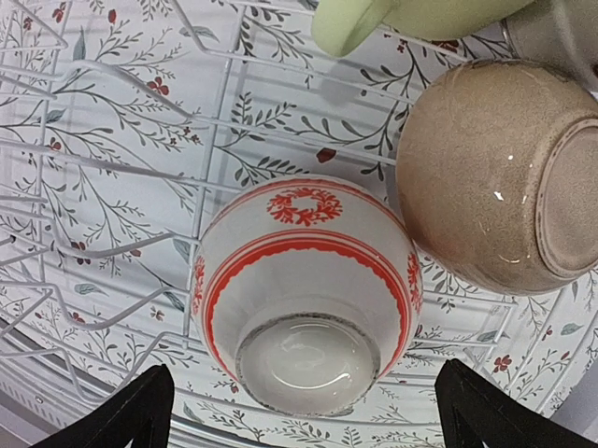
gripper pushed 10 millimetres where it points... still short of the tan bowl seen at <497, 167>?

yes

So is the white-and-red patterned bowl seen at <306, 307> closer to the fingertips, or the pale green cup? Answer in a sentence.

In the comparison of the white-and-red patterned bowl seen at <306, 307> and the pale green cup, the gripper's nearest is the white-and-red patterned bowl.

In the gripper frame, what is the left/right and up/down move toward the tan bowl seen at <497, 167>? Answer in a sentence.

Aiming the tool tip at the tan bowl seen at <497, 167> without moving forward requires 62 millimetres right and 66 millimetres up.

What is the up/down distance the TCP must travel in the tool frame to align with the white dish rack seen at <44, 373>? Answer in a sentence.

The vertical component of the white dish rack's offset from the gripper axis, in the wrist image, is 143 millimetres down.

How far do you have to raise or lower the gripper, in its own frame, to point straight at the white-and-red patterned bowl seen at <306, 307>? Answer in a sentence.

For the arm to point straight at the white-and-red patterned bowl seen at <306, 307>, its up/down shift in the gripper frame is 26 millimetres up.

